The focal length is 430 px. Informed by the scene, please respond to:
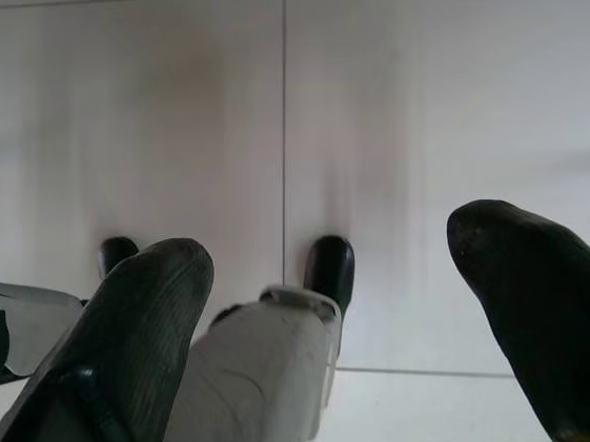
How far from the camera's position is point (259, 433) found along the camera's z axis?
0.15 meters

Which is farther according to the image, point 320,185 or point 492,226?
point 320,185

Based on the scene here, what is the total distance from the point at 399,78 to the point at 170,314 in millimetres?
611

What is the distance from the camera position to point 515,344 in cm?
8.2

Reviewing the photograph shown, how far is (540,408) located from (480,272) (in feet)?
0.09

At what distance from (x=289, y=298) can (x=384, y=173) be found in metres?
0.36

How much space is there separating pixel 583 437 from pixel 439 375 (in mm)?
613

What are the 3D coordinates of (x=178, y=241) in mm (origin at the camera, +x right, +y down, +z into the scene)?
(-27, 5, 99)

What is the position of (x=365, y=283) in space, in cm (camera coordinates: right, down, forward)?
(10.3, 9.3, 63.3)

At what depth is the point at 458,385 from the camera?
62.4 centimetres

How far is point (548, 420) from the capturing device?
0.243 ft

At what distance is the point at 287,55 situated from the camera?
640 millimetres

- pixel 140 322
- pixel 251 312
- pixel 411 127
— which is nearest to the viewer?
pixel 140 322

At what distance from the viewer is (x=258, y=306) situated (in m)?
0.28

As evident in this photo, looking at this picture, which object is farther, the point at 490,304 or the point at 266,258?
the point at 266,258

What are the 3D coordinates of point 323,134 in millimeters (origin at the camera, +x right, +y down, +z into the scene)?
(42, -130, 633)

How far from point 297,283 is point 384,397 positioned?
212 mm

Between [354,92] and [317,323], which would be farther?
[354,92]

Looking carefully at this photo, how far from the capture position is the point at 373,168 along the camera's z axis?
62.6cm

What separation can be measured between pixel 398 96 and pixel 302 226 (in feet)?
0.79

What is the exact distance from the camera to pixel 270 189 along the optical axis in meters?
0.65

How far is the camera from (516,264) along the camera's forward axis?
80 mm

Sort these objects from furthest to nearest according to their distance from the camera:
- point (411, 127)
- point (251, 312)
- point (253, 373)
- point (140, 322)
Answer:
1. point (411, 127)
2. point (251, 312)
3. point (253, 373)
4. point (140, 322)
